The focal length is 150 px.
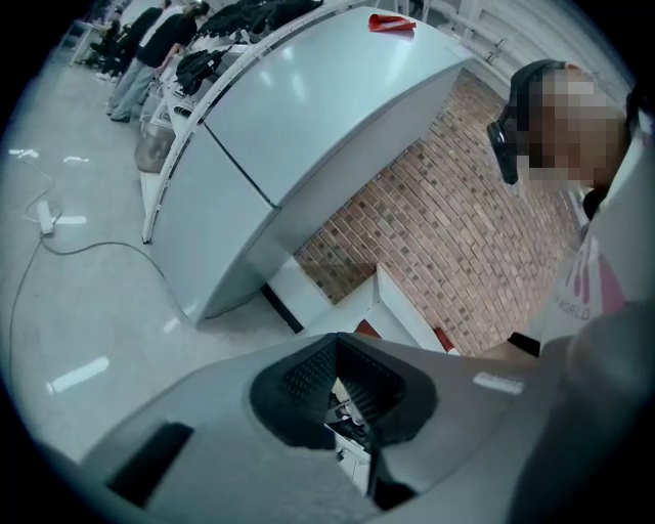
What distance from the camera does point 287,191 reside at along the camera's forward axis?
1.101ft

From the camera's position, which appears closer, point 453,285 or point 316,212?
point 316,212

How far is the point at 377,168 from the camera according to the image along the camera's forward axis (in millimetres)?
705

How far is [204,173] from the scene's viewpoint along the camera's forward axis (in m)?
0.374

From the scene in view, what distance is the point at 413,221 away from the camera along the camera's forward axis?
2.725ft

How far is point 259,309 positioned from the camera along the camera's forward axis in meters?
0.930

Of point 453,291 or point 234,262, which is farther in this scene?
point 453,291

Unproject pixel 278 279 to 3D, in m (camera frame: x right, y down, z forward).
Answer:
(-0.366, 0.143, 1.020)

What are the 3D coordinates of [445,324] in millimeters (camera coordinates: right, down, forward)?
(743, 434, 840)

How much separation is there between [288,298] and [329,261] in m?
0.382

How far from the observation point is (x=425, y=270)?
2.769 feet

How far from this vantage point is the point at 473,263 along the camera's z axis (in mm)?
764

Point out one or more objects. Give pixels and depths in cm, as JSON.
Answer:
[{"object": "brick wall", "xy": [450, 225], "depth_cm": 77.9}]

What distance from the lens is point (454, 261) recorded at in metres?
0.794

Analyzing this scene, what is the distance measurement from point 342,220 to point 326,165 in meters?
0.570

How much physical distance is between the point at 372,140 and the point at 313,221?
42.1 centimetres

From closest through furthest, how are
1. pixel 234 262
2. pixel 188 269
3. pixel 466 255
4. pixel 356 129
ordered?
pixel 356 129 → pixel 234 262 → pixel 188 269 → pixel 466 255

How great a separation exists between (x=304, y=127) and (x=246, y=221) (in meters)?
0.275
